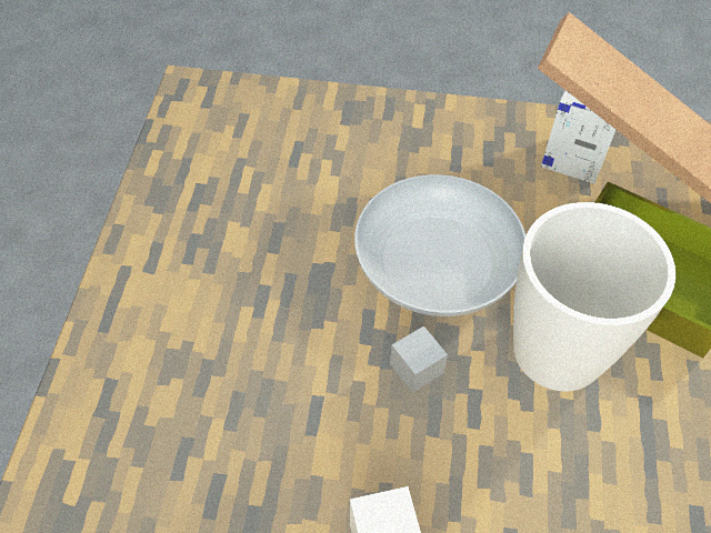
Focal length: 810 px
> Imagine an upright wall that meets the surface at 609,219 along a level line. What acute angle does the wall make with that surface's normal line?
88°
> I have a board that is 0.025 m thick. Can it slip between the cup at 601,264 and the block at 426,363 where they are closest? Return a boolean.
True
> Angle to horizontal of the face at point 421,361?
1°
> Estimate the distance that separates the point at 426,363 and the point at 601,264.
0.143 m
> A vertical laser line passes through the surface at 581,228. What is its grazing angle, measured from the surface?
4°
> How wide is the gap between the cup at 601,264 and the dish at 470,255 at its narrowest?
0.013 m
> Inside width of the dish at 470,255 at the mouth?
0.131 m
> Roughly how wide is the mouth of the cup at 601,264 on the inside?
0.087 m
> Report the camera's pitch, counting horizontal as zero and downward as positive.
55°
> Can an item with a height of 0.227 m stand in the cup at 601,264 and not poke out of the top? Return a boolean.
False
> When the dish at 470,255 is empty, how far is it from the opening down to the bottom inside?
0.027 m
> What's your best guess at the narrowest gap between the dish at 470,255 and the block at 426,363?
0.013 m
